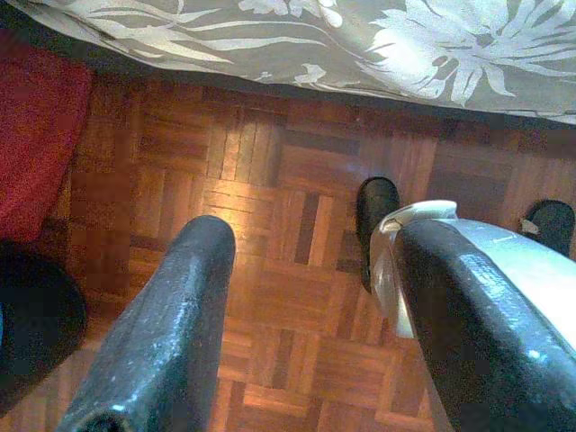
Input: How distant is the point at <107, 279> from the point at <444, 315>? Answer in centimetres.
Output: About 77.4 cm
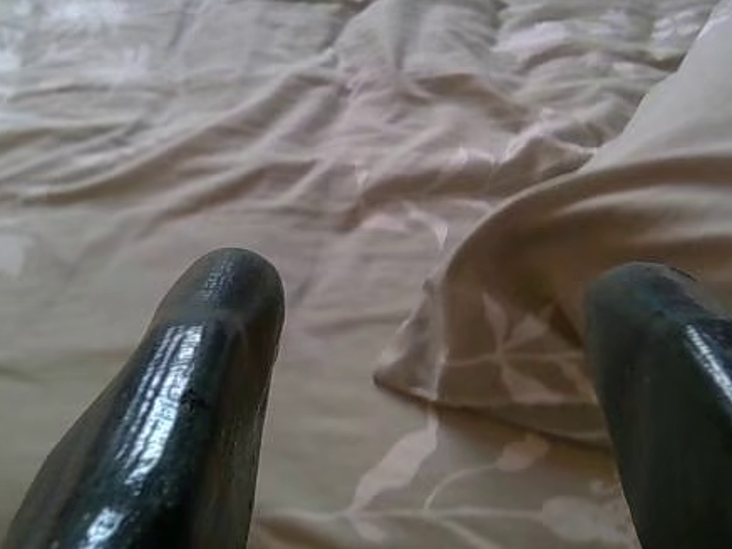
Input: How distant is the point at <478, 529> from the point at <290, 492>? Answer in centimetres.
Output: About 9.8 cm
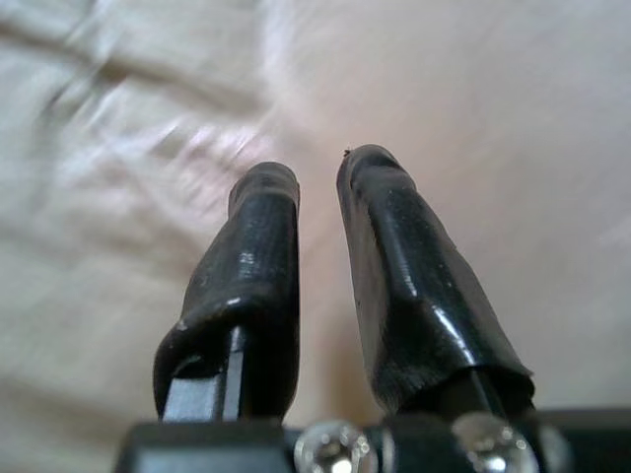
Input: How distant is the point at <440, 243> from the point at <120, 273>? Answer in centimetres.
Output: About 18.3 cm
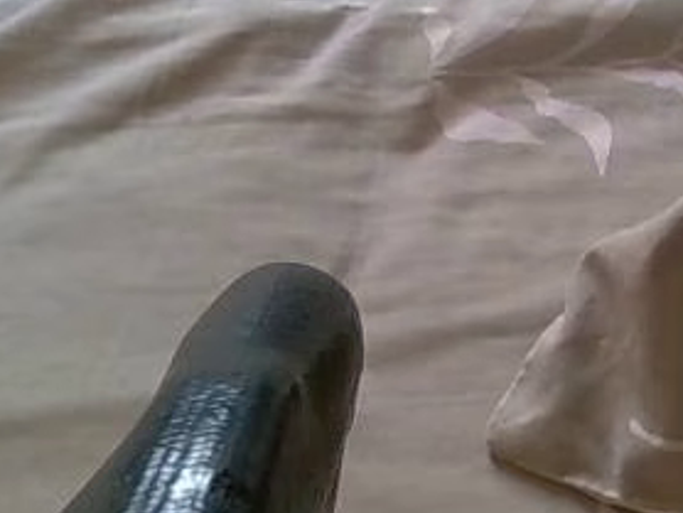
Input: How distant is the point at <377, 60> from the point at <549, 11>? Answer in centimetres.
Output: About 6.8 cm
